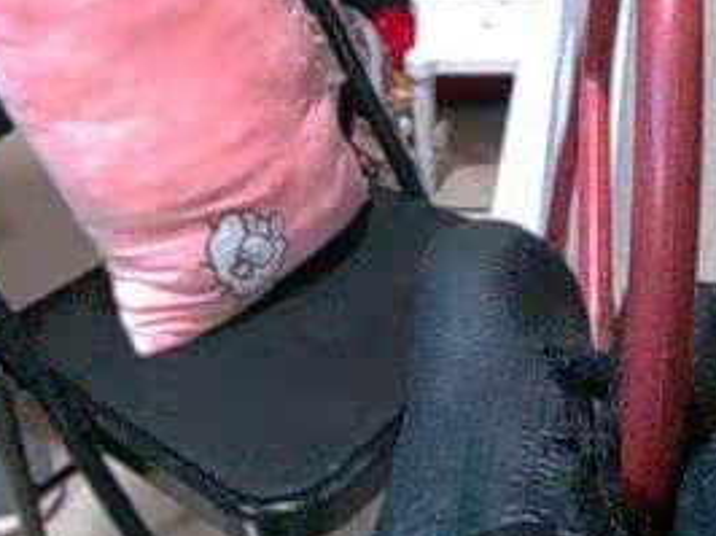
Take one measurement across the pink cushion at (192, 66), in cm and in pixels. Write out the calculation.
Real span ≈ 24.4 cm
Edges: (34, 142), (306, 13)
Apparent span = √((306 − 34)² + (142 − 13)²) = 301 px
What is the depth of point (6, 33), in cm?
76.3
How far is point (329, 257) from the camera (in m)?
0.975
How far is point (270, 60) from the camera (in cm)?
87.3
